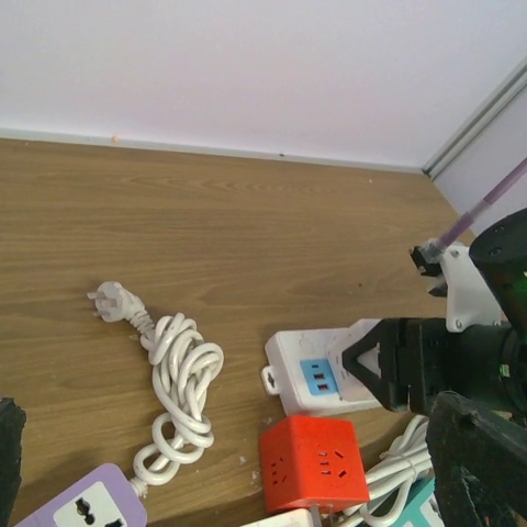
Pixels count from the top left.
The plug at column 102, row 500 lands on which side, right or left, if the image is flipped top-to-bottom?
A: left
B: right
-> A
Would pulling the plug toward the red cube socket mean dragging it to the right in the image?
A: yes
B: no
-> A
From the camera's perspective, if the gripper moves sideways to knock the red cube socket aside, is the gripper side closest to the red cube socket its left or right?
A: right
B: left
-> A
